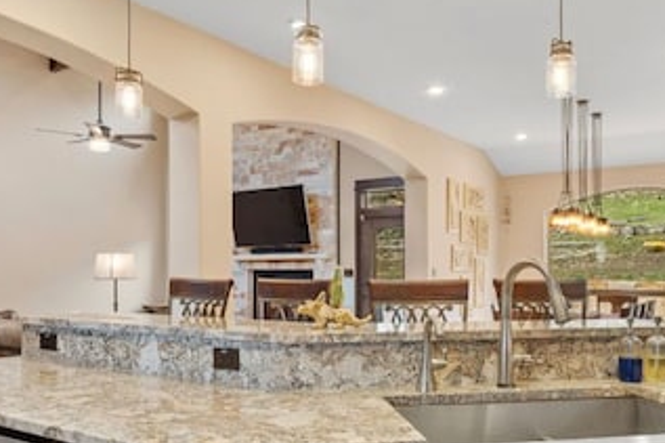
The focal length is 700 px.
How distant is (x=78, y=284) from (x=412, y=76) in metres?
6.16

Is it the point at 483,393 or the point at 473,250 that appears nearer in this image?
the point at 483,393

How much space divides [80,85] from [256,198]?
300cm

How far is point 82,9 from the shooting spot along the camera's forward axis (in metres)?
4.79

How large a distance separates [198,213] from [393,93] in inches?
100

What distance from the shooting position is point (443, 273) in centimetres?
862

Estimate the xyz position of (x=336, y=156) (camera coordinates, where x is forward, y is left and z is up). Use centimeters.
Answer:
(1007, -8, 90)

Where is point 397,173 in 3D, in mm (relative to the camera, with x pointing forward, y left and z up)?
(8669, -815, 576)

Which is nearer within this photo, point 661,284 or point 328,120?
point 328,120

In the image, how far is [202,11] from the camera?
5182 mm

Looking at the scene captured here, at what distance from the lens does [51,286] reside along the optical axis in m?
9.95

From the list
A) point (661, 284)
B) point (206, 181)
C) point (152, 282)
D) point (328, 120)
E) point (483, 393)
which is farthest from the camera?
point (152, 282)

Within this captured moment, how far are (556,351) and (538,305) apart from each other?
1943 millimetres

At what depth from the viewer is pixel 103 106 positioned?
10.7 metres

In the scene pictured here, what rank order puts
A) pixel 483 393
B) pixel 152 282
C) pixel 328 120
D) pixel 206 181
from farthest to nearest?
1. pixel 152 282
2. pixel 328 120
3. pixel 206 181
4. pixel 483 393

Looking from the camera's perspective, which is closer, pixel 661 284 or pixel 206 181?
pixel 206 181

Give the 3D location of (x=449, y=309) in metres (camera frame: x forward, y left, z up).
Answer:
(3.98, -0.68, -0.51)

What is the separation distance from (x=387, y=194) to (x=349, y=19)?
450 cm

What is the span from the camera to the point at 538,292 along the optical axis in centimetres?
416

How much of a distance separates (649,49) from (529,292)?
2606 mm

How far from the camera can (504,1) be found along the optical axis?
15.7ft

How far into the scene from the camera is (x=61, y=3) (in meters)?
4.66

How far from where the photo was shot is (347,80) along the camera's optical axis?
675cm
